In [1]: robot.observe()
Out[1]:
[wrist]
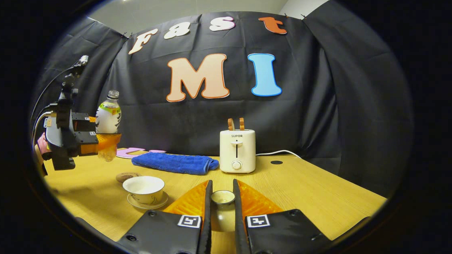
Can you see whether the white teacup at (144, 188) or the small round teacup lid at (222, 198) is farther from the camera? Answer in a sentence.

The white teacup is the farther one.

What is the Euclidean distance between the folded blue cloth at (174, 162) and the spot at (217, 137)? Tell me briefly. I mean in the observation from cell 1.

Looks like 33.6 cm.

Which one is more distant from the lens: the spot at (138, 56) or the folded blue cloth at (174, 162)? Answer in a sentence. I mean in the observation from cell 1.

The spot at (138, 56) is further away.

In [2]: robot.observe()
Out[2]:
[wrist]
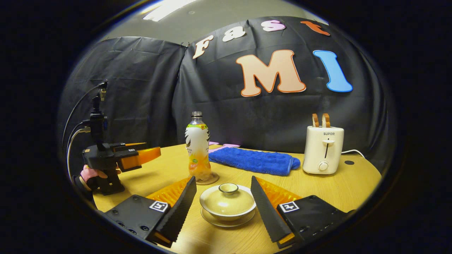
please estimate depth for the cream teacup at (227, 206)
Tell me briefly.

Approximately 12.2 cm.

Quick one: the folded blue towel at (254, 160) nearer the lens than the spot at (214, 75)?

Yes

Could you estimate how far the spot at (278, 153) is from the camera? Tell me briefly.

About 43.1 cm.

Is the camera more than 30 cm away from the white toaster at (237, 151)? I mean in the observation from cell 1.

Yes

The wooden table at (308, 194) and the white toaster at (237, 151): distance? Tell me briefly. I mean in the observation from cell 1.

Somewhere around 27.8 cm.

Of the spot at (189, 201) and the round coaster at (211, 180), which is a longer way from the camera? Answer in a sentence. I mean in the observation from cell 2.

My answer is the round coaster at (211, 180).

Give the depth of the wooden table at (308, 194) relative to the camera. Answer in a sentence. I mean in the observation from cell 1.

The camera is 22.2 cm from the wooden table at (308, 194).

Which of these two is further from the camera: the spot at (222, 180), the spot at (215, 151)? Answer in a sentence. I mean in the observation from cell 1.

The spot at (215, 151) is the more distant one.

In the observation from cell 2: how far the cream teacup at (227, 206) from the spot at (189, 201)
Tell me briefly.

Approximately 5.6 cm.

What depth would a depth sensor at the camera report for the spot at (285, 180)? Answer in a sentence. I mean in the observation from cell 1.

The spot at (285, 180) sits about 34.1 cm away.

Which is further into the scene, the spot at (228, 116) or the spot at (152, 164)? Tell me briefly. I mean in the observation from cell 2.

Probably the spot at (228, 116).

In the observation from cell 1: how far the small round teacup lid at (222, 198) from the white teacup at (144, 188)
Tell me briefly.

~20.0 cm

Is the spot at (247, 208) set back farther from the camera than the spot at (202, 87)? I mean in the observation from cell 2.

No

